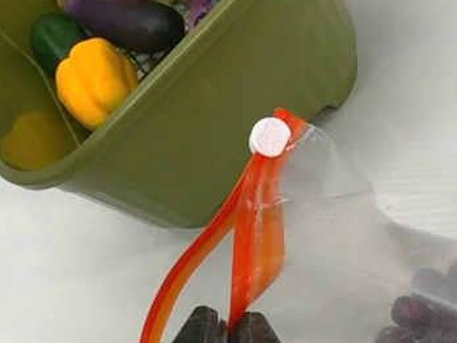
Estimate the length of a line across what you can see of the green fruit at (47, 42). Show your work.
Physical span ≈ 5.3 cm
Opposite edges: (35, 56), (70, 18)
Span in pixels = √((70 − 35)² + (56 − 18)²) = 52 px
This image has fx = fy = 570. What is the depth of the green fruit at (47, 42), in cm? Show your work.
Distance = focal length × physical span ÷ span in pixels = 570 × 5.3 ÷ 52 = 58.1 cm
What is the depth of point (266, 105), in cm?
40.4
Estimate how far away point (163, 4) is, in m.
0.53
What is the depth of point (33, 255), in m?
0.61
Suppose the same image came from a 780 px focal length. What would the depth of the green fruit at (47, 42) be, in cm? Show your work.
Distance = focal length × physical span ÷ span in pixels = 780 × 5.3 ÷ 52 = 79.5 cm
